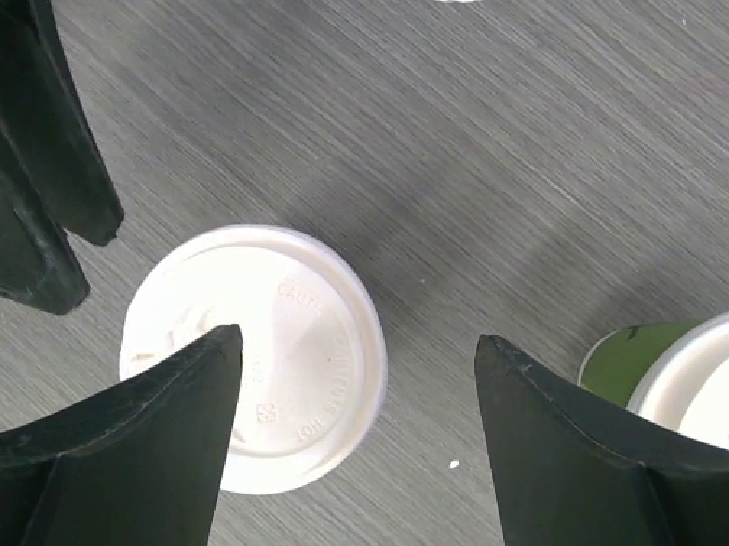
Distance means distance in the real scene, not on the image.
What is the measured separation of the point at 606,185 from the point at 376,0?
0.153 metres

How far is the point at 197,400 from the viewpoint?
0.111m

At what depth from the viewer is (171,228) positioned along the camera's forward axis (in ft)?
0.999

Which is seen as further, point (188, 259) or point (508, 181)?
point (508, 181)

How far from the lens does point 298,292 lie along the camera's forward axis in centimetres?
17.3

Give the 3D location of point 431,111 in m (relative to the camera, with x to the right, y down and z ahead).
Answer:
(0.035, -0.083, 0.294)

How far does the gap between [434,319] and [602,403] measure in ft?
0.647

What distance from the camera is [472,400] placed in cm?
29.0

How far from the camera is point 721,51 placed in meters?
0.282

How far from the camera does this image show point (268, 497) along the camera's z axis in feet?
0.978

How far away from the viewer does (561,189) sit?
0.945 ft

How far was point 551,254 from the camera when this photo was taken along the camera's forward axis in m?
0.288

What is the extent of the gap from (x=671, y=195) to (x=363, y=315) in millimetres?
195

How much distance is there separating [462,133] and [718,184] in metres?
0.131

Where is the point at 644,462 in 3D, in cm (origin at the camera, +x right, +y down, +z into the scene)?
(3.2, 2.2, 6.4)

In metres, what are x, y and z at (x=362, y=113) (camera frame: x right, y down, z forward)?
(-0.001, -0.083, 0.297)

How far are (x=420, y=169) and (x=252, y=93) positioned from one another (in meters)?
0.098

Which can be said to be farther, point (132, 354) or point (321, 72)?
point (321, 72)

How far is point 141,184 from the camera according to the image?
1.004 feet

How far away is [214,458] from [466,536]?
20.8cm

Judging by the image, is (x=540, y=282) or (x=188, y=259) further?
(x=540, y=282)
